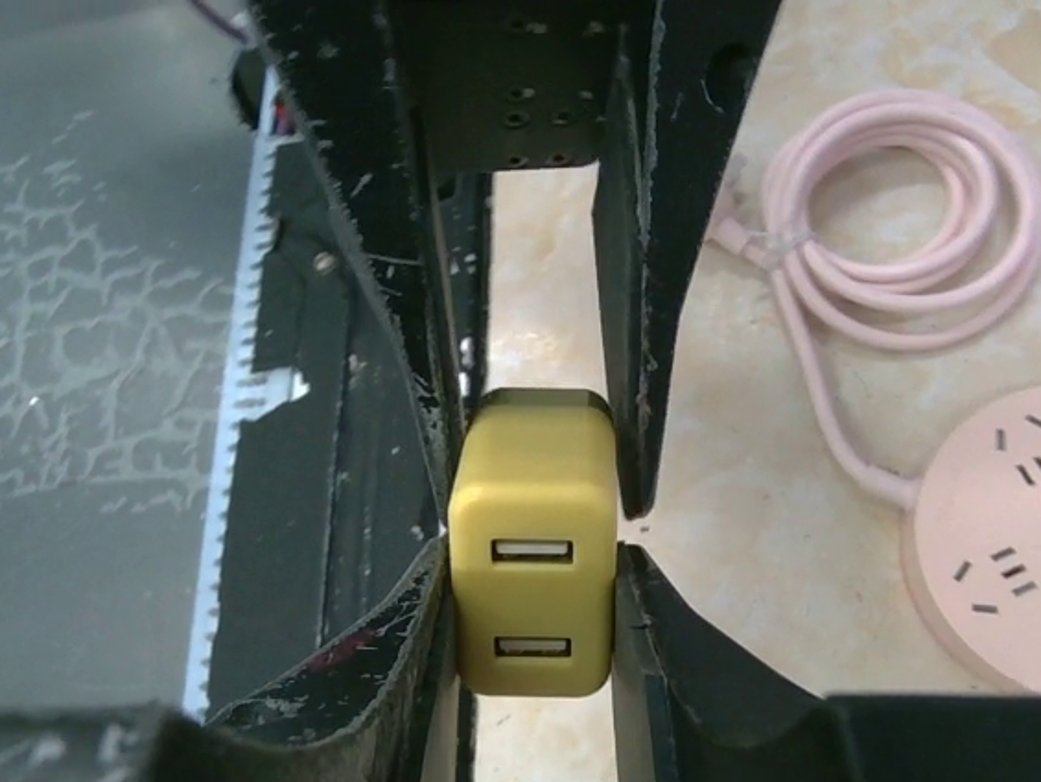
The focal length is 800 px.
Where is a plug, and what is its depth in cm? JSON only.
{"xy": [531, 545], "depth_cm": 12.0}
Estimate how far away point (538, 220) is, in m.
0.378
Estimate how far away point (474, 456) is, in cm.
12.8
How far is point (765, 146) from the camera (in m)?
0.359
